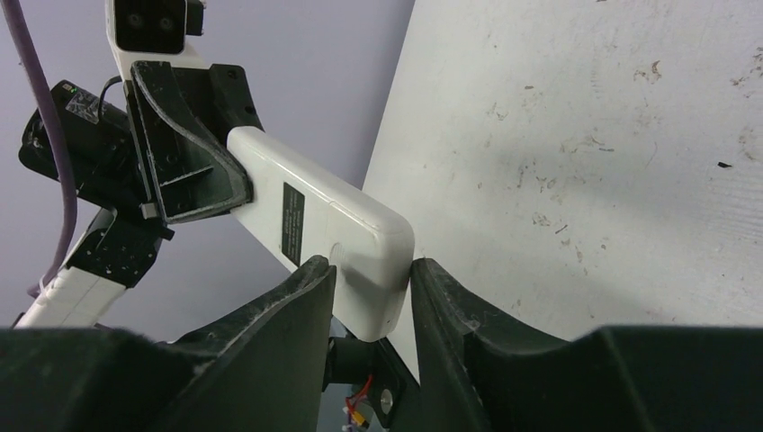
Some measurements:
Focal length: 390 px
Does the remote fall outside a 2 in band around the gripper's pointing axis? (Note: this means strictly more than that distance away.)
No.
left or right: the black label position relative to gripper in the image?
Left.
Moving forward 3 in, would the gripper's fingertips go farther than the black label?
Yes.
